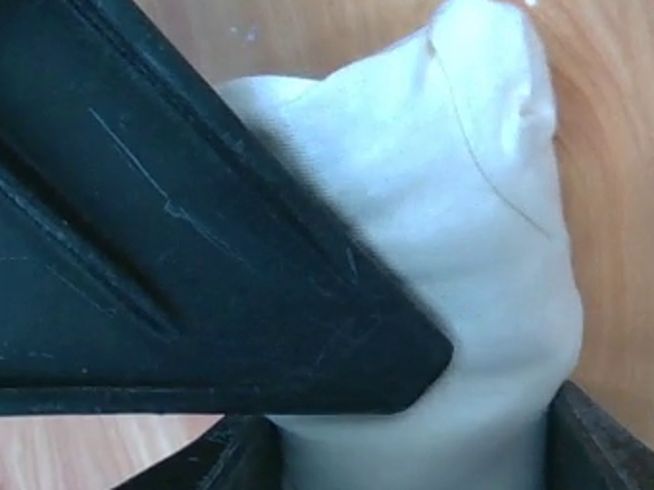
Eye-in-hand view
Is the distance from the camera to the point at (18, 389) smaller than the distance from the camera to the point at (539, 8)? yes
Give me the depth of the point at (181, 358). Use a full sentence. The point at (181, 358) has a depth from the camera of 4.1 in.
distance from the point at (539, 8) to the point at (422, 177)? Use a full sentence. The Euclidean distance from the point at (539, 8) to the point at (422, 177) measures 1.7 in.
Find out if the point at (522, 72) is farther than 2 in from the camera yes
Give the depth of the point at (302, 202) relative to the camera. Use a full sentence. The estimated depth of the point at (302, 202) from the camera is 4.1 in.
